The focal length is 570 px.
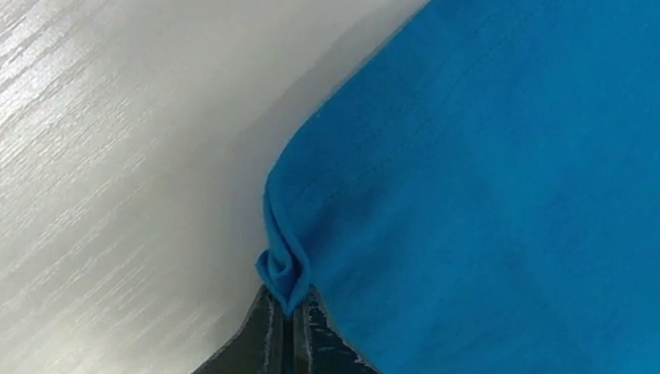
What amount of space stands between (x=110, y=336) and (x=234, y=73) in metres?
0.07

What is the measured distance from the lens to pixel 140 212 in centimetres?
13.4

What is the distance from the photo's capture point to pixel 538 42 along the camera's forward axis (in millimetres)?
154

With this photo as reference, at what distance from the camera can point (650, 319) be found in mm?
191

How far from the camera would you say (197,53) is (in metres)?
0.13

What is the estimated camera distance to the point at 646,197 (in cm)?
17.7

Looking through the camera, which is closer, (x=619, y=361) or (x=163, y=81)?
(x=163, y=81)

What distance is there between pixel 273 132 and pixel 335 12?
31mm

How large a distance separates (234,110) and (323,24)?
0.03 metres

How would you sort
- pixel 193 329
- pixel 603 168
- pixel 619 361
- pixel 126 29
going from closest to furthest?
pixel 126 29 < pixel 193 329 < pixel 603 168 < pixel 619 361

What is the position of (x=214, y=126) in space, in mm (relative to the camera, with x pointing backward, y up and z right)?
(-135, 14, -27)

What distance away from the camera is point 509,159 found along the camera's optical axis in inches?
6.27

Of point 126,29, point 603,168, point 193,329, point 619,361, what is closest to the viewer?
point 126,29

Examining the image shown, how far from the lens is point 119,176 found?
0.428 ft

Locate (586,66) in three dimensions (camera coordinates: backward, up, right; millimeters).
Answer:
(-160, 32, 69)

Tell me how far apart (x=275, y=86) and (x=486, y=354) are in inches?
4.06

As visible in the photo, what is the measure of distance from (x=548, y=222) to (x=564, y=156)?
0.063ft

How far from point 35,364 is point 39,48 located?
75 millimetres

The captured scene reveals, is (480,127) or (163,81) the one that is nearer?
(163,81)

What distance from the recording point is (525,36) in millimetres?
153

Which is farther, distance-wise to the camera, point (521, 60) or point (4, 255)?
point (521, 60)

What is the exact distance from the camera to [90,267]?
0.437 feet

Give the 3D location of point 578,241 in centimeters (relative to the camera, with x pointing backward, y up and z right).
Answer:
(-17.4, -1.6, 7.4)
